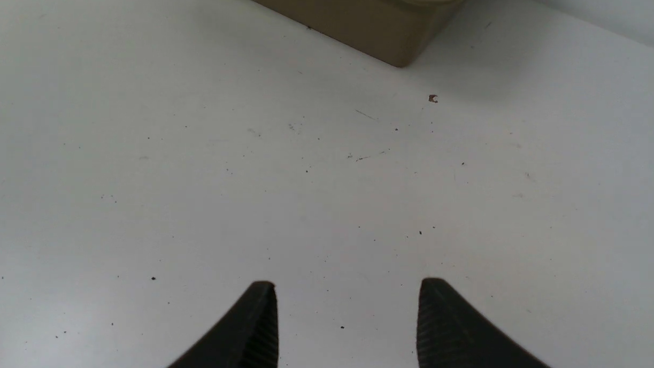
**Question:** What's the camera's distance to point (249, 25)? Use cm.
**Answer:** 46.0 centimetres.

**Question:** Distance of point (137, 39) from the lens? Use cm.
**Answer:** 43.4 centimetres.

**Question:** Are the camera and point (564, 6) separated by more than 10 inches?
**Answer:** Yes.

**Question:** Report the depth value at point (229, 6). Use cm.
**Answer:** 47.6 centimetres.

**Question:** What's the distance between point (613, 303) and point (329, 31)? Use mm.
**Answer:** 316 millimetres.

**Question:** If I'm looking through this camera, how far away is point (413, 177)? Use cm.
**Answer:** 36.5 centimetres.

